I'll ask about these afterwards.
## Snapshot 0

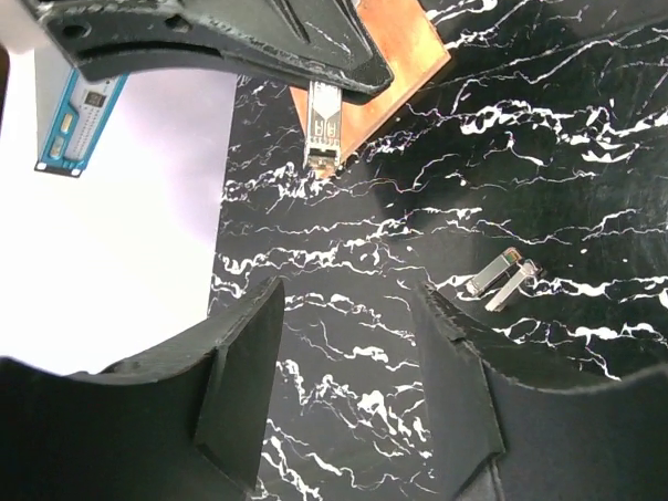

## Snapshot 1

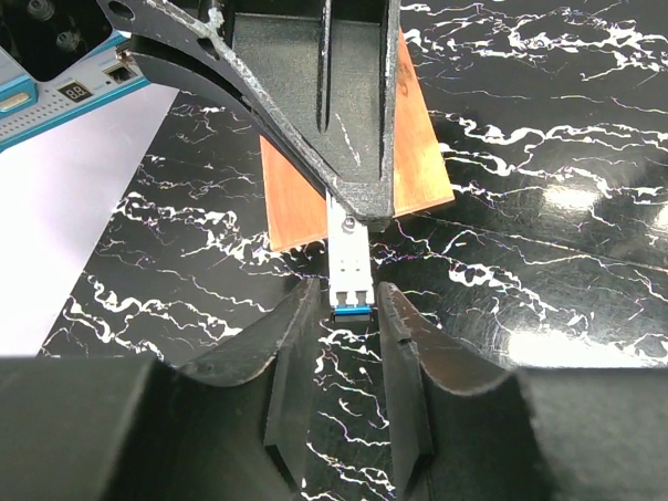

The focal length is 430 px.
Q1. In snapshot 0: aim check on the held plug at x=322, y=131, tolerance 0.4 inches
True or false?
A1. False.

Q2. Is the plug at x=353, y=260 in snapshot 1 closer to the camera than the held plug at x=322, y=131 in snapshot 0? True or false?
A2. True.

